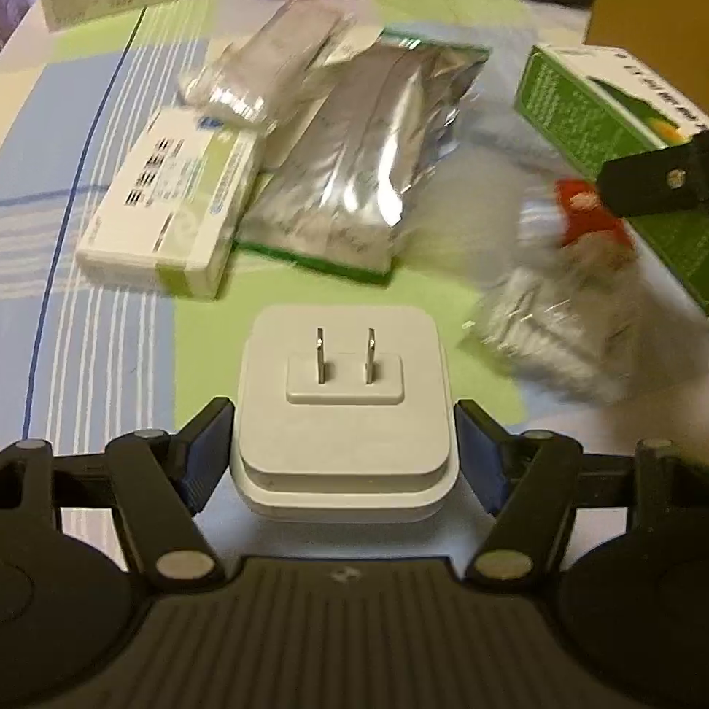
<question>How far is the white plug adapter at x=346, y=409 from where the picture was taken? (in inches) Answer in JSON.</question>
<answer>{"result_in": 5.3}</answer>
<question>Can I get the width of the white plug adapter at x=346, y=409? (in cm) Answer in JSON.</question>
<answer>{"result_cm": 5.5}</answer>
